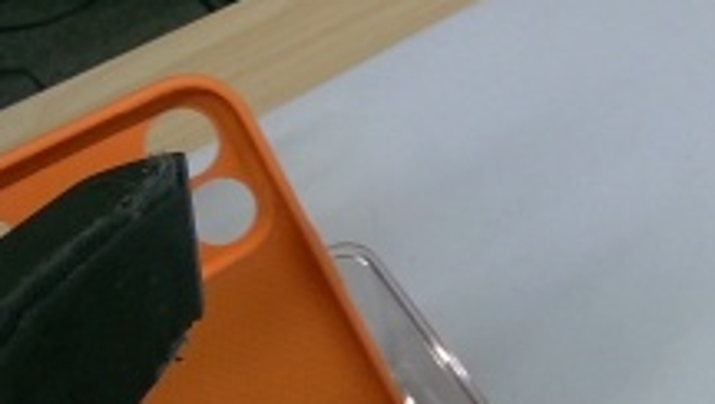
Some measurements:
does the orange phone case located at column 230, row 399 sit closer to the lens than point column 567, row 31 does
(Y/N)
Y.
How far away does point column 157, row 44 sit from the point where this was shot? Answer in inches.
15 inches.
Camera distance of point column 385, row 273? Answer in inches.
11 inches.
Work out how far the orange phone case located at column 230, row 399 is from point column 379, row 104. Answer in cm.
16 centimeters.
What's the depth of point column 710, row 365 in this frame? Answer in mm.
239 millimeters.
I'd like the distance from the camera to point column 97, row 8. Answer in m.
1.42 meters.
